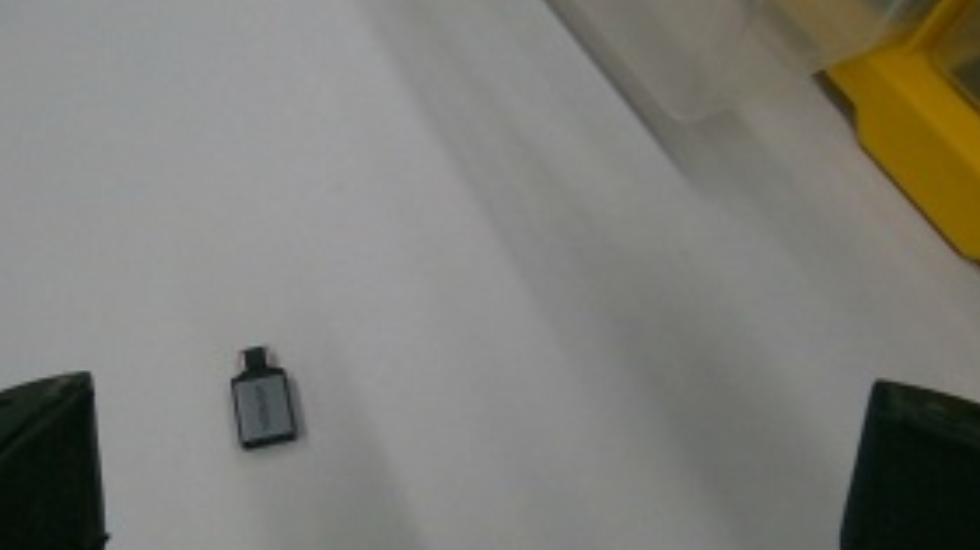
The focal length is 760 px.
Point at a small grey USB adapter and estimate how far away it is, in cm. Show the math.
Location: (257, 387)
Edges: (254, 347), (270, 444)
Size in the image = sqrt((270 - 254)**2 + (444 - 347)**2) = 98 px
Real size ~ 2.6 cm
Depth = focal length * real size / size in the image = 760 * 2.6 / 98 = 20.2 cm
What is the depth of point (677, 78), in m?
0.21
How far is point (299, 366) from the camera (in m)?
0.20
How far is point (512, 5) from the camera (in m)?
0.27
